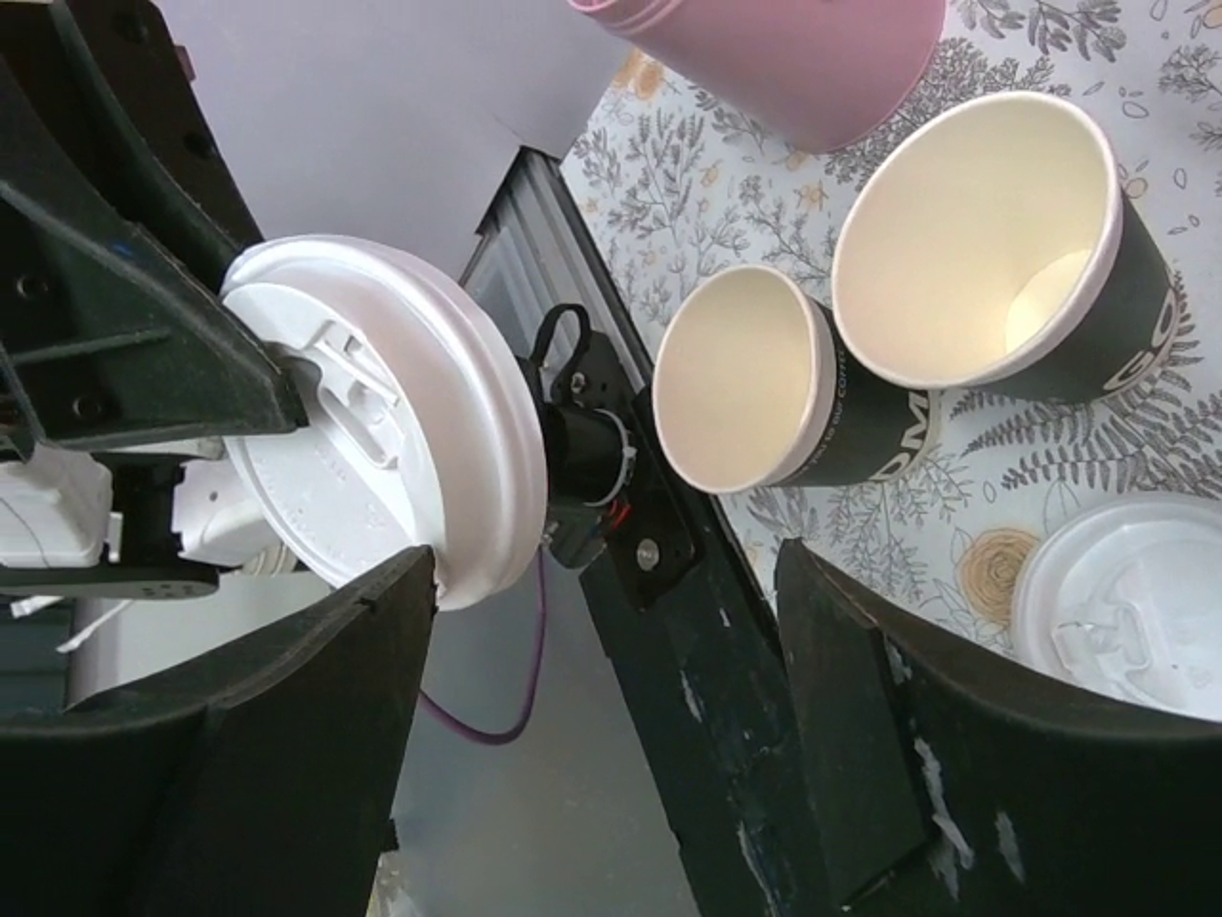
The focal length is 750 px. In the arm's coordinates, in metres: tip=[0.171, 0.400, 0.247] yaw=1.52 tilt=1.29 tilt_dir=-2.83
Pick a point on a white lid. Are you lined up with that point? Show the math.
White lid: at (1117, 610)
Where the gripper would land if it went straight down: (1048, 604)
Error right in the picture ~ 0.022 m
Error up in the picture ~ -0.003 m
Picture right, in the arm's axes = (cos(yaw), sin(yaw)) = (cos(1.52), sin(1.52)) = (0.051, 0.999)
Picture up, in the arm's axes = (-sin(yaw), cos(yaw)) = (-0.999, 0.051)
Move = error right * picture right + error up * picture up = 0.022 * (0.051, 0.999) + (-0.003) * (-0.999, 0.051) = (0.004, 0.022) m
New position = tip + move = (0.171, 0.400) + (0.004, 0.022) = (0.175, 0.422) m
Distance to move = sqrt(0.004**2 + 0.022**2) = 0.022 m
Lined up (within 0.02 m)? 0.022 >= 0.02, so no
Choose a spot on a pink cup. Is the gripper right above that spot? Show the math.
Pink cup: at (821, 71)
Where the gripper would land if it went straight down: (1048, 604)
Error right in the picture ~ -0.050 m
Error up in the picture ~ 0.245 m
Picture right, in the arm's axes = (cos(yaw), sin(yaw)) = (cos(1.52), sin(1.52)) = (0.051, 0.999)
Picture up, in the arm's axes = (-sin(yaw), cos(yaw)) = (-0.999, 0.051)
Move = error right * picture right + error up * picture up = -0.050 * (0.051, 0.999) + 0.245 * (-0.999, 0.051) = (-0.247, -0.037) m
New position = tip + move = (0.171, 0.400) + (-0.247, -0.037) = (-0.076, 0.363) m
Distance to move = sqrt((-0.247)**2 + (-0.037)**2) = 0.250 m
Lined up (within 0.02 m)? 0.250 >= 0.02, so no
